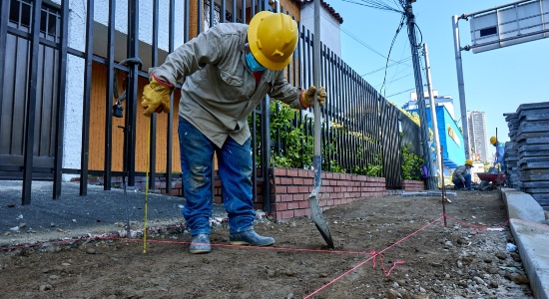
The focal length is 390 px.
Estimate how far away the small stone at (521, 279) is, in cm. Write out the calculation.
Edge pixels: (512, 279), (528, 279)
Actual span ~ 8.2 cm
Span in the image = 528 - 512 = 16 px
Depth = focal length * actual span / span in the image = 390 * 8.2 / 16 = 199.9 cm
